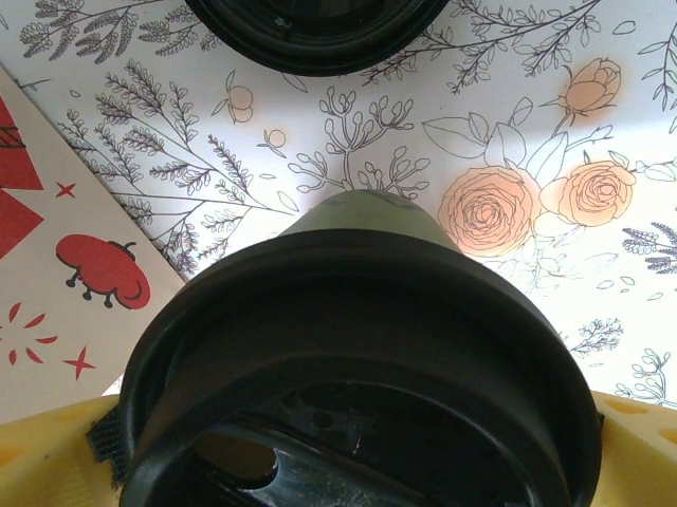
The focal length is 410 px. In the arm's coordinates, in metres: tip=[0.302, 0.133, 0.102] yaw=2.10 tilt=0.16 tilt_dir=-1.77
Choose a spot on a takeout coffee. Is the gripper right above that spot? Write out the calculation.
Takeout coffee: pixel (360, 349)
Spot straight below the gripper: (346, 410)
Gap right in the image: about 0.004 m
Gap up in the image: about 0.033 m
Image right, in the arm's axes = (cos(yaw), sin(yaw)) = (cos(2.10), sin(2.10)) = (-0.505, 0.863)
Image up, in the arm's axes = (-sin(yaw), cos(yaw)) = (-0.863, -0.505)
Move = gap right * image right + gap up * image up = 0.004 * (-0.505, 0.863) + 0.033 * (-0.863, -0.505) = (-0.030, -0.013) m
Goal = tip + move = (0.302, 0.133) + (-0.030, -0.013) = (0.272, 0.120) m
Distance to move = sqrt((-0.030)^2 + (-0.013)^2) = 0.033 m
Lined up (within 0.02 m)? 0.033 >= 0.02, so no
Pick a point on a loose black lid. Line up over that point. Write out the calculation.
Loose black lid: pixel (318, 27)
Spot straight below the gripper: (346, 410)
Gap right in the image: about -0.015 m
Gap up in the image: about 0.089 m
Image right, in the arm's axes = (cos(yaw), sin(yaw)) = (cos(2.10), sin(2.10)) = (-0.505, 0.863)
Image up, in the arm's axes = (-sin(yaw), cos(yaw)) = (-0.863, -0.505)
Move = gap right * image right + gap up * image up = -0.015 * (-0.505, 0.863) + 0.089 * (-0.863, -0.505) = (-0.069, -0.058) m
Goal = tip + move = (0.302, 0.133) + (-0.069, -0.058) = (0.233, 0.075) m
Distance to move = sqrt((-0.069)^2 + (-0.058)^2) = 0.090 m
Lined up before the move (within 0.02 m)? 0.090 >= 0.02, so no
